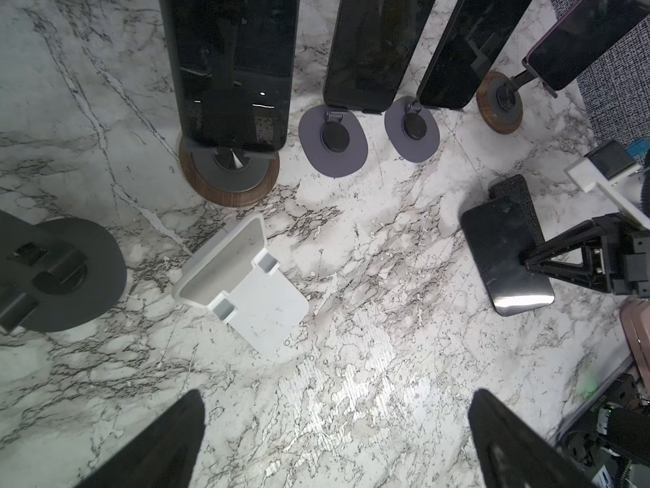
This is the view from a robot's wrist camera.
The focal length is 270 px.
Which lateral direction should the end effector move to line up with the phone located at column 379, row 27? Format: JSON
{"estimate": "right"}

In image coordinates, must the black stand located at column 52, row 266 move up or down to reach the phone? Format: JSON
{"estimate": "up"}

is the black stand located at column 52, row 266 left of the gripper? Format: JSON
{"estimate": true}

